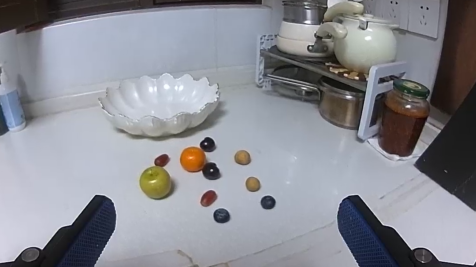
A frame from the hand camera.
**Can the hand, opened 7 cm, get around the green apple? Write 1 for yes and 0 for no.**
1

**Tell me which of the jar at (404, 116) and the white scalloped bowl sits nearer to the lens.**
The jar.

**Quick one: depth of the green apple?**
37.6 cm.

